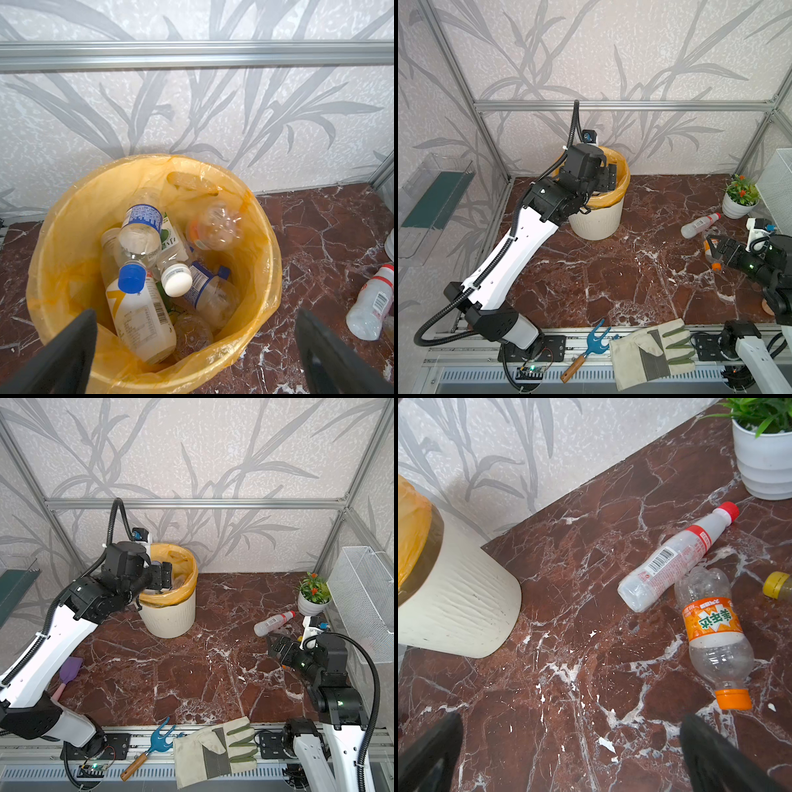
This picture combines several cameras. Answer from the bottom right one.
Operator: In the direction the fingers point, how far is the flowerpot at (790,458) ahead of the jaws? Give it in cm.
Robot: Roughly 23.6 cm.
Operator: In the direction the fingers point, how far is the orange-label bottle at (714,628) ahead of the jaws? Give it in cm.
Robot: Roughly 14.9 cm.
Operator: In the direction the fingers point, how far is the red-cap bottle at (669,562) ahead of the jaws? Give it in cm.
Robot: Roughly 24.1 cm.
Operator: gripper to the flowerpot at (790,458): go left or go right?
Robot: Right.
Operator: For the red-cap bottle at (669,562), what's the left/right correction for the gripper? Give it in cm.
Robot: 14.2 cm right.
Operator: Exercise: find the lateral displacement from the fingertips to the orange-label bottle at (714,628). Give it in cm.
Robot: 16.5 cm right.
